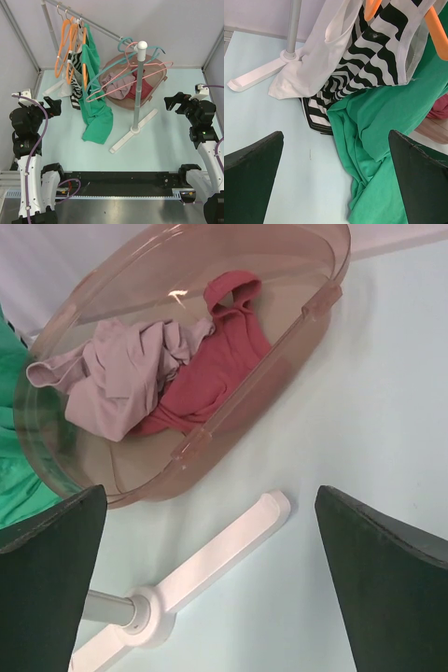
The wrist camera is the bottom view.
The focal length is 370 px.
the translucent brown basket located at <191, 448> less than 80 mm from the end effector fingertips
No.
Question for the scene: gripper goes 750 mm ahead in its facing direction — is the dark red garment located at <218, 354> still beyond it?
No.
